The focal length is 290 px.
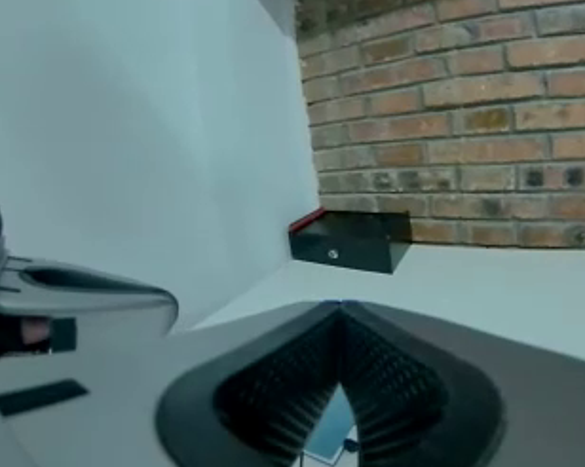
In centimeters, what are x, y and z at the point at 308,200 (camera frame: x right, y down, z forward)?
(4.0, -8.3, 72.9)

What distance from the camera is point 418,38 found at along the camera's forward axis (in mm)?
448

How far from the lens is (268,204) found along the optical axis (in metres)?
0.643

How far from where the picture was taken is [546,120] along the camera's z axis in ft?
1.192

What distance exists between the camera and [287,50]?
61.4cm

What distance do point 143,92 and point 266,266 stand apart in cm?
46.5

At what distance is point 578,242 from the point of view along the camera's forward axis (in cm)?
39.9

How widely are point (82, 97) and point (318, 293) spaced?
1.873 ft

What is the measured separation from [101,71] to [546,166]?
0.882 meters

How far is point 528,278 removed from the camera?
0.393m

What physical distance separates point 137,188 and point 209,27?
0.383 meters

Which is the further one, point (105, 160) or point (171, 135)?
point (171, 135)

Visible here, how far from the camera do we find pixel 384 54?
50.4cm

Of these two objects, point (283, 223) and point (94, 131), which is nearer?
point (94, 131)

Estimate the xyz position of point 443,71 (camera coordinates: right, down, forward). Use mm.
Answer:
(291, -311, 446)

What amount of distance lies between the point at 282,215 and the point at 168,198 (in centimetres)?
25.9

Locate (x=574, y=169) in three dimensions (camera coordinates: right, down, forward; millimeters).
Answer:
(507, -89, 361)

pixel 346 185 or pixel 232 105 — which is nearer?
pixel 232 105

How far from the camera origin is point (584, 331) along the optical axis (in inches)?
10.17

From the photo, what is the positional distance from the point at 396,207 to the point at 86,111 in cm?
67.1

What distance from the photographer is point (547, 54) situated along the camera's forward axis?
313 mm
